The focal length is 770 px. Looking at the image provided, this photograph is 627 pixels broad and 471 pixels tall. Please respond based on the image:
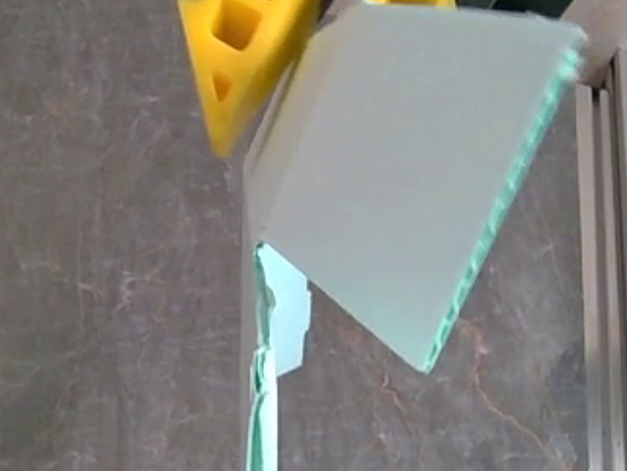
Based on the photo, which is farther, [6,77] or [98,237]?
[6,77]

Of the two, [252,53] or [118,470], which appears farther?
[118,470]

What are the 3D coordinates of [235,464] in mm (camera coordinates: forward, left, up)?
(469, 49, -143)

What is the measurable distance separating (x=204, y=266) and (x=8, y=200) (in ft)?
0.512

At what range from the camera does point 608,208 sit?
662 mm

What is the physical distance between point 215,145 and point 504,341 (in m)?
0.417

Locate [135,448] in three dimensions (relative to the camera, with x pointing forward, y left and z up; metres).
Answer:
(0.463, 0.110, -0.132)

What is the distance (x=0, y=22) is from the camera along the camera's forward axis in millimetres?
676

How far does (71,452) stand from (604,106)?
57.4cm

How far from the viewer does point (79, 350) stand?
1.629 ft

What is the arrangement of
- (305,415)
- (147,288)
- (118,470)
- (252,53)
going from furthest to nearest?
(147,288) > (305,415) > (118,470) > (252,53)

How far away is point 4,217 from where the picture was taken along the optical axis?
0.550m

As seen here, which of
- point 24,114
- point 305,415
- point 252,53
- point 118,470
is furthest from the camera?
point 24,114

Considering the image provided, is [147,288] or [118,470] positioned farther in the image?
[147,288]

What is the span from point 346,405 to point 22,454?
0.683ft

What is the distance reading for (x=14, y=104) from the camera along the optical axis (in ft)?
2.032

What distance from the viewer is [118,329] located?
51.1 centimetres

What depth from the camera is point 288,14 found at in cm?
18.1

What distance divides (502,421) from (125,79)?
41.1 centimetres

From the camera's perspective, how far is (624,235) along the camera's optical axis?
645 millimetres

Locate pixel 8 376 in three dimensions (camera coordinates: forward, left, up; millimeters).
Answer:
(477, 196, -91)

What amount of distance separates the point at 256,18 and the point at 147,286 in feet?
1.243

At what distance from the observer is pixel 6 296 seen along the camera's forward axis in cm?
51.2
